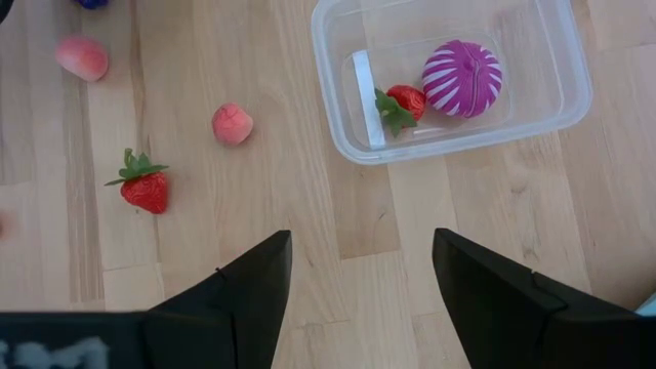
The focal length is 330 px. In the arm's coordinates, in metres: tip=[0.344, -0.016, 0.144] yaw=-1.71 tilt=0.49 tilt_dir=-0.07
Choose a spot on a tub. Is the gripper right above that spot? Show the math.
Tub: at (338, 138)
Spot straight below the gripper: (349, 233)
Offset right in the image ≈ -0.009 m
Offset up in the image ≈ 0.061 m
Image right, in the arm's axes = (cos(yaw), sin(yaw)) = (cos(-1.71), sin(-1.71)) = (-0.139, -0.990)
Image up, in the arm's axes = (-sin(yaw), cos(yaw)) = (0.990, -0.139)
Move = offset right × image right + offset up × image up = -0.009 × (-0.139, -0.990) + 0.061 × (0.990, -0.139) = (0.062, 0.000) m
Goal = tip + move = (0.344, -0.016) + (0.062, 0.000) = (0.406, -0.016) m
Length of the move = √(0.062² + 0.000²) = 0.062 m
Lined up (within 0.02 m)? 0.062 ≥ 0.02, so no
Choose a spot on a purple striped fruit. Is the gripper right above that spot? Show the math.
Purple striped fruit: at (463, 78)
Spot straight below the gripper: (349, 233)
Offset right in the image ≈ 0.078 m
Offset up in the image ≈ 0.107 m
Image right, in the arm's axes = (cos(yaw), sin(yaw)) = (cos(-1.71), sin(-1.71)) = (-0.139, -0.990)
Image up, in the arm's axes = (-sin(yaw), cos(yaw)) = (0.990, -0.139)
Move = offset right × image right + offset up × image up = 0.078 × (-0.139, -0.990) + 0.107 × (0.990, -0.139) = (0.095, -0.092) m
Goal = tip + move = (0.344, -0.016) + (0.095, -0.092) = (0.439, -0.108) m
Length of the move = √(0.095² + (-0.092)²) = 0.132 m
Lined up (within 0.02 m)? 0.132 ≥ 0.02, so no
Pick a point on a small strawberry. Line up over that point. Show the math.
Small strawberry: at (403, 103)
Spot straight below the gripper: (349, 233)
Offset right in the image ≈ 0.038 m
Offset up in the image ≈ 0.094 m
Image right, in the arm's axes = (cos(yaw), sin(yaw)) = (cos(-1.71), sin(-1.71)) = (-0.139, -0.990)
Image up, in the arm's axes = (-sin(yaw), cos(yaw)) = (0.990, -0.139)
Move = offset right × image right + offset up × image up = 0.038 × (-0.139, -0.990) + 0.094 × (0.990, -0.139) = (0.088, -0.051) m
Goal = tip + move = (0.344, -0.016) + (0.088, -0.051) = (0.432, -0.067) m
Length of the move = √(0.088² + (-0.051)²) = 0.102 m
Lined up to begin with (within 0.02 m)? 0.102 ≥ 0.02, so no
